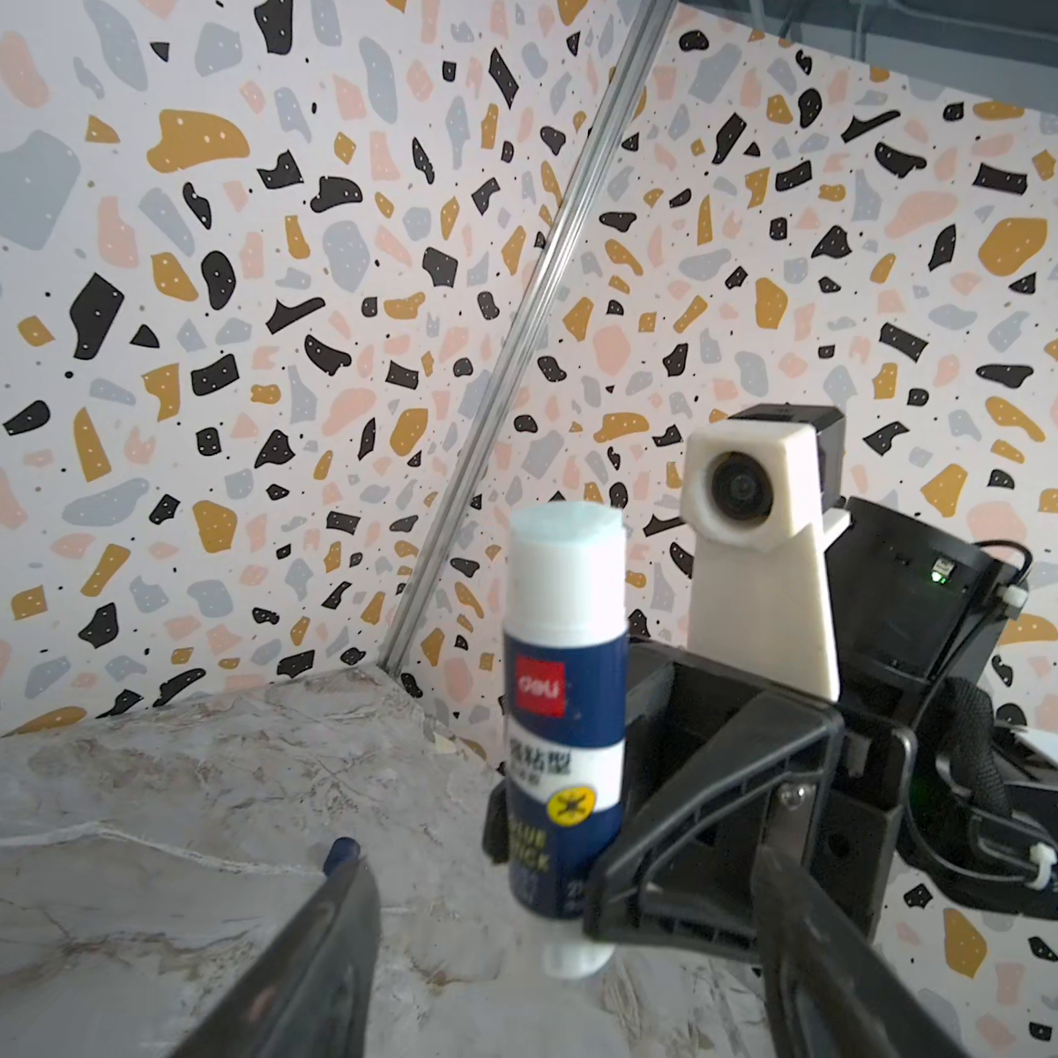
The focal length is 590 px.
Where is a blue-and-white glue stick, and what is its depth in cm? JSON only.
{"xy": [565, 619], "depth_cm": 10.6}
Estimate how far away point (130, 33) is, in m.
0.391
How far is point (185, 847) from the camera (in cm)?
48.6
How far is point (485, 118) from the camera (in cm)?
63.9
